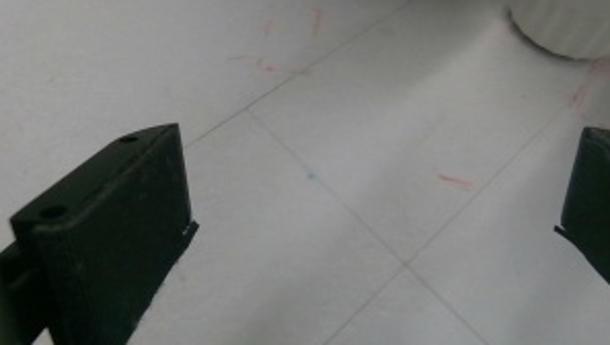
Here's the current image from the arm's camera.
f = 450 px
**Please tell me the depth of the point at x=196, y=40 as seen from the camera. Reply in plain English.**
The distance between the camera and the point at x=196, y=40 comes out to 21.2cm.

**How distant is the point at x=526, y=152 from the point at x=270, y=290? Reply in plain English.**
The segment joining the point at x=270, y=290 and the point at x=526, y=152 has a length of 12.0cm.

**What's the 3D distance the point at x=3, y=68 to the point at x=126, y=206? Reply in plain English.**
The straight-line distance between the point at x=3, y=68 and the point at x=126, y=206 is 16.5cm.

**how far is the point at x=508, y=288 from the point at x=196, y=40 in real life
Reply in plain English.**
A straight line from the point at x=196, y=40 to the point at x=508, y=288 would be 17.0cm long.

**Compared with the point at x=508, y=288, is the point at x=3, y=68 farther from the camera?**
yes

**Identify the one closer to the camera: the point at x=126, y=206 or the point at x=270, y=290. Reply in plain English.**
Looking at the point at x=126, y=206 and the point at x=270, y=290, the camera sits closer to the point at x=126, y=206.

**Of the point at x=526, y=152 and the point at x=136, y=1, which sits deeper in the scene? Reply in plain English.**
As for the point at x=526, y=152 and the point at x=136, y=1, the farther away is the point at x=136, y=1.

